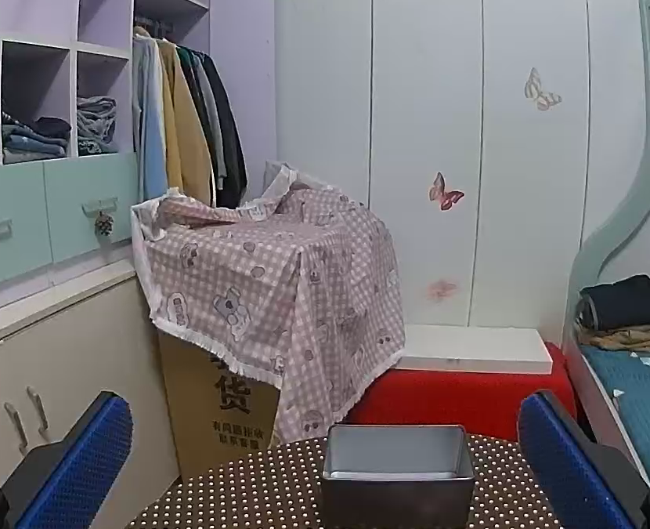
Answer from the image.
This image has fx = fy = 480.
What's the depth of pixel x=346, y=494 in this frame? No need to be exact. Reply in plain English.
The range from the camera to pixel x=346, y=494 is 0.4 m.

What's the length of the vector from pixel x=98, y=95 to pixel x=165, y=5? No need to be exact. Reply in plain English.
Taking depth into account, pixel x=98, y=95 and pixel x=165, y=5 are 0.5 m apart.

Is pixel x=165, y=5 nearer to the point the photo was taken from than pixel x=98, y=95? Answer yes or no.
No

Need the closer of pixel x=63, y=184 and pixel x=565, y=332 to the camera. Reply in plain English.
Of the two, pixel x=63, y=184 and pixel x=565, y=332, the one nearest the camera is pixel x=63, y=184.

What is the distance between the camera and pixel x=364, y=52? No need to be exact. Reply in plain English.
Along the camera's viewing axis, pixel x=364, y=52 is 1.6 m out.

How far do you reckon pixel x=63, y=184 is from pixel x=247, y=55? No need to be exact. Reply in plain English.
Measured in 3D, the distance from pixel x=63, y=184 to pixel x=247, y=55 is 0.9 m.

Where along the depth axis is pixel x=247, y=55, counting from the camera? No need to be exact. Reply in plain English.
Pixel x=247, y=55 has a depth from the camera of 1.7 m.

